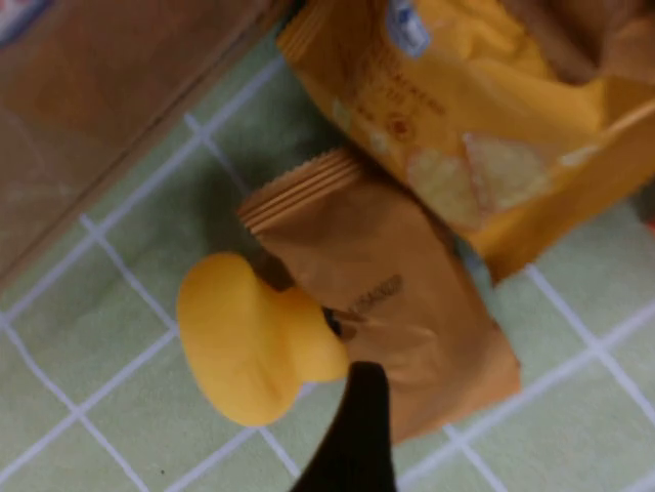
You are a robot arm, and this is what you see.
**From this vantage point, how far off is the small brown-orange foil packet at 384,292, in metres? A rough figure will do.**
about 0.14 metres

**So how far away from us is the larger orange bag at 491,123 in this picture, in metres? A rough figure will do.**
about 0.13 metres

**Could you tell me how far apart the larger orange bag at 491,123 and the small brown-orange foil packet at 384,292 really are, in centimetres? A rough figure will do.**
about 4 centimetres

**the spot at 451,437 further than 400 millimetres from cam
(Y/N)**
N

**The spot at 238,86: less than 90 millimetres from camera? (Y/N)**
N

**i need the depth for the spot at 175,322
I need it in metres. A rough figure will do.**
about 0.19 metres

